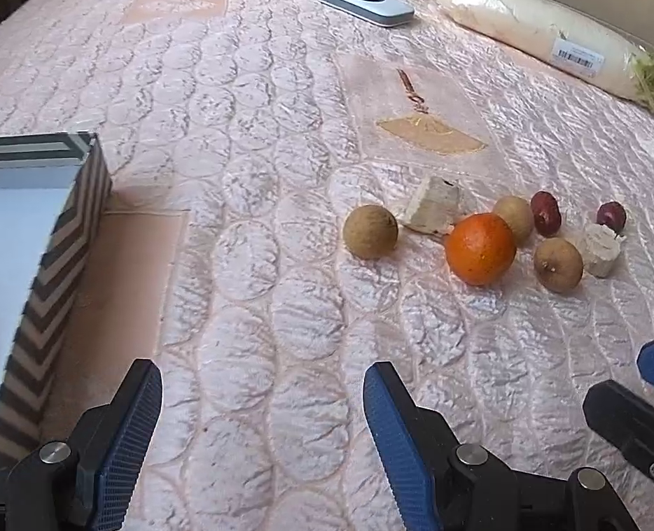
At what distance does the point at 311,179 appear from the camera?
0.734 feet

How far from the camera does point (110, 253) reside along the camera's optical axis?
177 millimetres

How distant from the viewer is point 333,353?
0.555ft

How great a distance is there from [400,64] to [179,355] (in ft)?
0.932

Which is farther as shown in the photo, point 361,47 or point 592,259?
point 361,47

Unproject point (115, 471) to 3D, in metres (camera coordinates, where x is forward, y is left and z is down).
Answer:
(0.071, 0.041, 0.042)

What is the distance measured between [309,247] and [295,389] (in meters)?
0.068

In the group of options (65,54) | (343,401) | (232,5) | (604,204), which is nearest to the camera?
(343,401)

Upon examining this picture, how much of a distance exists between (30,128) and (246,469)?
0.806 feet

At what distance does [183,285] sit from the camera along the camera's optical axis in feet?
0.569

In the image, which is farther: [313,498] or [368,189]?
[368,189]

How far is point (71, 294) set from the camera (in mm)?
157

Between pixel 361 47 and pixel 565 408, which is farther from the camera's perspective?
pixel 361 47

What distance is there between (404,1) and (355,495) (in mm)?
481

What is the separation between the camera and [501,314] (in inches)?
7.59

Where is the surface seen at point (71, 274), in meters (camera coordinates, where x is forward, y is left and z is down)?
(0.156, 0.104, 0.004)

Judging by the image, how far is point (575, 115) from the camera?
33.5cm

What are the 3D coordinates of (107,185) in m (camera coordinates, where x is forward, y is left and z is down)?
(0.192, 0.108, -0.041)

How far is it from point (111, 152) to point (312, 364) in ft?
0.536

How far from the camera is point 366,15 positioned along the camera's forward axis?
362mm

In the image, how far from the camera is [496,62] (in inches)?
14.31

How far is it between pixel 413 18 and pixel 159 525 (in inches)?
18.45

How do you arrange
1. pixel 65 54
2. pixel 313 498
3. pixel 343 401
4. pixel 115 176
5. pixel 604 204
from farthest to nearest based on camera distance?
1. pixel 65 54
2. pixel 604 204
3. pixel 115 176
4. pixel 343 401
5. pixel 313 498
